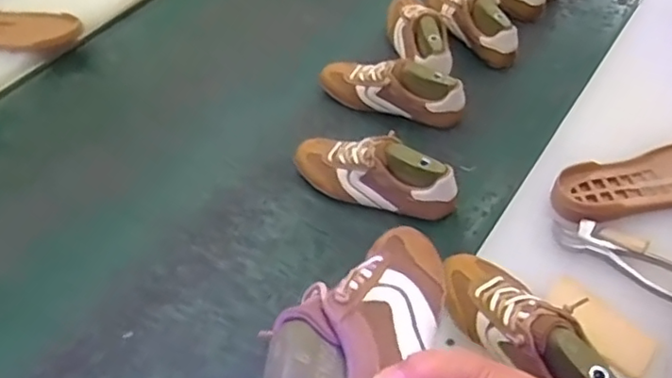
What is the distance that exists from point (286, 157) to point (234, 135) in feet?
0.346

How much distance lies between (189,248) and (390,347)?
53.2 cm

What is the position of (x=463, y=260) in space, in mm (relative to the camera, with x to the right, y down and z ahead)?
(141, 79, 667)

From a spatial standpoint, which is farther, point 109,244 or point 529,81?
point 529,81

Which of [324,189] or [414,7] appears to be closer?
[324,189]

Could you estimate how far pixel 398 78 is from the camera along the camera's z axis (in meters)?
0.931

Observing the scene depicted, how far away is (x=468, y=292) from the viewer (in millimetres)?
635

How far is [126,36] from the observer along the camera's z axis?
1.183 meters

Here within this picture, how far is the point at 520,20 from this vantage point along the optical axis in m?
1.141

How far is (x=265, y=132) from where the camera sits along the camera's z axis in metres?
1.008

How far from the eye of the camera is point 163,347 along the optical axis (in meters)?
0.751

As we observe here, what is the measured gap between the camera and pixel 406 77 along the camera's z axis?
36.48 inches

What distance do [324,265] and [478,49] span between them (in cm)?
48.8

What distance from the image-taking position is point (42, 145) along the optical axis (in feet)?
3.291

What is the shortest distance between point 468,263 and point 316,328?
0.330 meters

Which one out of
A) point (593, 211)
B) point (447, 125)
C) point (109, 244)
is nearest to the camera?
point (593, 211)

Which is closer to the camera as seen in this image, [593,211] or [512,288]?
[512,288]

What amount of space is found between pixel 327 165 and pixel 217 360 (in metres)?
0.302

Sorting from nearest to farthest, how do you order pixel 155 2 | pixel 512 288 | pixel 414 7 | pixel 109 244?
pixel 512 288
pixel 109 244
pixel 414 7
pixel 155 2

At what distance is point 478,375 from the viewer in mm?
347

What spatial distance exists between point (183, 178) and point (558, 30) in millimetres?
703

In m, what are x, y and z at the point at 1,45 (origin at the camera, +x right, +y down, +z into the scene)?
(-0.594, -0.256, 1.143)

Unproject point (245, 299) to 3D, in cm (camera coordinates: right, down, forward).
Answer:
(-11.2, 14.0, 78.6)
